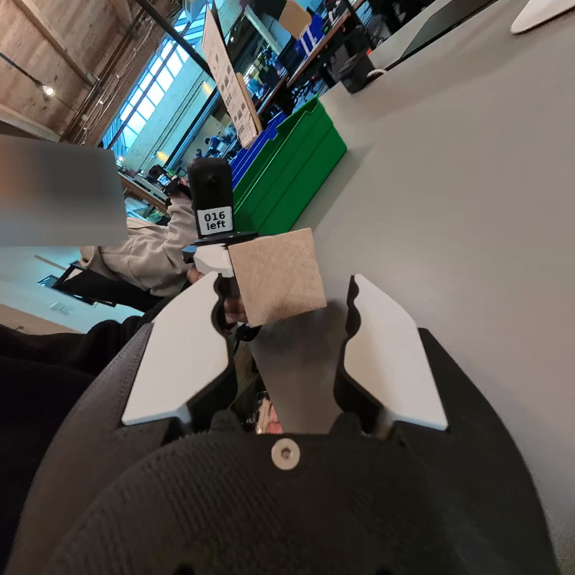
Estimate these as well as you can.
Which is nearer in depth, point (78,81) or point (31,463)? Use a full sentence.
Answer:
Of point (31,463) and point (78,81), the one nearer the lens is point (31,463).
depth of point (264,176)
Tell me briefly.
Answer:
The image puts point (264,176) at a depth of 15.7 inches.
Depth to point (483,238), please. Tell me briefly.
Answer:
The z-distance from the camera to point (483,238) is 6.9 inches.
Do you think point (54,255) or point (538,373) is closer to the camera? Use a full sentence.
Answer:
Out of point (54,255) and point (538,373), closest to the camera is point (538,373).
please estimate depth for point (571,413)
Tell me briefly.
Answer:
From the lens, point (571,413) is about 4.2 inches away.
Distance between point (264,176) and point (483,238) please
Tell me briefly.
Answer:
The distance from point (264,176) to point (483,238) is 12.7 inches.
what's the real distance point (538,373) to point (54,255)
Use a full sentence.
Answer:
In the real scene, point (538,373) and point (54,255) are separated by 242.0 inches, point to point.
